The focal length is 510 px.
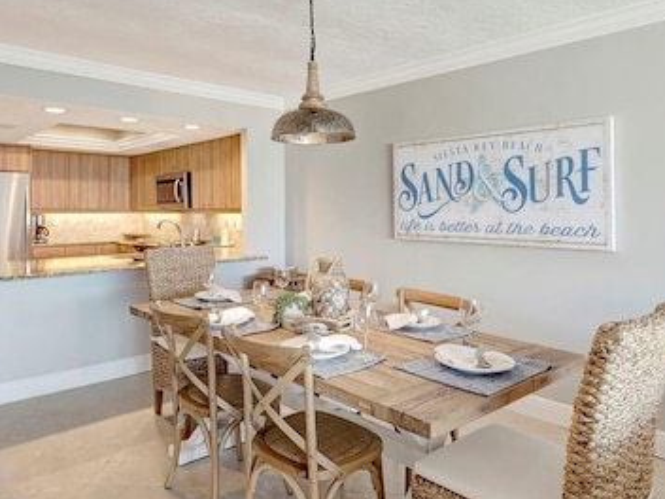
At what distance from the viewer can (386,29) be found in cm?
310

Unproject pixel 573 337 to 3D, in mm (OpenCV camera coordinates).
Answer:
(1462, 523, 3277)

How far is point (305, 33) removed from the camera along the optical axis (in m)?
3.10

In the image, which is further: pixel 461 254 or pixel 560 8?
pixel 461 254

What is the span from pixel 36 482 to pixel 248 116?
3.31 meters

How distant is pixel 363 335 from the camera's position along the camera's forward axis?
228 centimetres

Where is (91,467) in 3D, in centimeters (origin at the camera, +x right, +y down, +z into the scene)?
(-128, 114, 270)

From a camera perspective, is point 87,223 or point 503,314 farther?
point 87,223

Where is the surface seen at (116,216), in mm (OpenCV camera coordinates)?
(-3168, -496, 7203)

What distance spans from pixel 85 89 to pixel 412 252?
9.14 ft

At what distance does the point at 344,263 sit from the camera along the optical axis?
15.0 ft

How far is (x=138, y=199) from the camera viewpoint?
693 centimetres

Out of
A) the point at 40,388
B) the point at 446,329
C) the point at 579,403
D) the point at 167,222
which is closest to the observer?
the point at 579,403

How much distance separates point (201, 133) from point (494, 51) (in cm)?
285

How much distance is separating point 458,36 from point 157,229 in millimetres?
5176

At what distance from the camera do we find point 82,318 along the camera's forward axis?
3.87 metres

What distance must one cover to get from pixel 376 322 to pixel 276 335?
1.91 feet

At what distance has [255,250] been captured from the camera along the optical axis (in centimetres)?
489

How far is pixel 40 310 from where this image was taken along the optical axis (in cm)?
365

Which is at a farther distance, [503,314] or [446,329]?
[503,314]

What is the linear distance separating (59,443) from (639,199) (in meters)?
3.59

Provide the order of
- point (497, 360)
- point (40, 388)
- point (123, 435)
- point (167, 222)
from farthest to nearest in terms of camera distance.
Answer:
point (167, 222) > point (40, 388) > point (123, 435) > point (497, 360)

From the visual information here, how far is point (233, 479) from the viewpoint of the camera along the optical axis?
8.66ft
